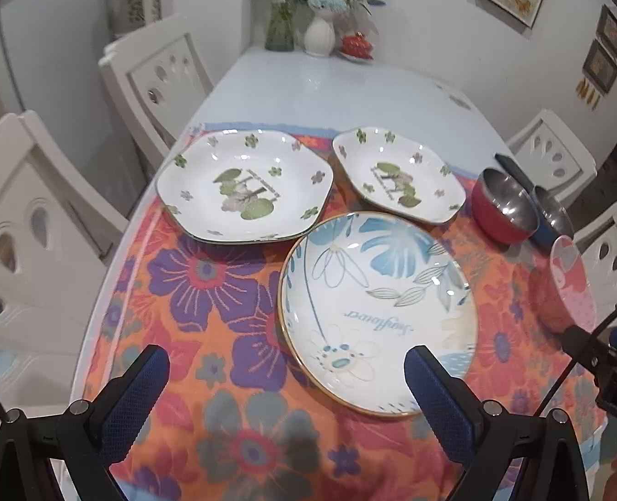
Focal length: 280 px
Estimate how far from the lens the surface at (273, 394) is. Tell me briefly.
In camera coordinates, the surface at (273, 394) has a depth of 20 centimetres.
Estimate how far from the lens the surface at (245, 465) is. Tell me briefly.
In camera coordinates, the surface at (245, 465) has a depth of 16 centimetres.
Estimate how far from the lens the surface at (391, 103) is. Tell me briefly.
In camera coordinates, the surface at (391, 103) has a depth of 57 centimetres.
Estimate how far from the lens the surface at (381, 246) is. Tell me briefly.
In camera coordinates, the surface at (381, 246) has a depth of 30 centimetres.
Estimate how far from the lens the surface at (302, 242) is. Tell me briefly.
In camera coordinates, the surface at (302, 242) has a depth of 25 centimetres.
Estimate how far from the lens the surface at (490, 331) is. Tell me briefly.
In camera coordinates, the surface at (490, 331) has a depth of 27 centimetres.
